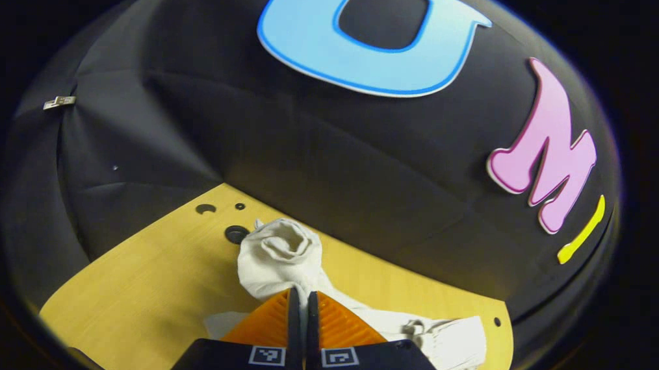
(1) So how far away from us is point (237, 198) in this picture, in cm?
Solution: Around 45.2 cm.
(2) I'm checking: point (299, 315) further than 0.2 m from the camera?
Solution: no
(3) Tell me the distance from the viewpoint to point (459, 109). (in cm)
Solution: It's roughly 21.6 cm from the lens.
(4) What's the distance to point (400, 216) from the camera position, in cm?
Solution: Somewhere near 34.0 cm.
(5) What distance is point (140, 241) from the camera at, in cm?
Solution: I'd estimate 22.2 cm.
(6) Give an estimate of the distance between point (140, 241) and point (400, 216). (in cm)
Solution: The distance is about 44.9 cm.
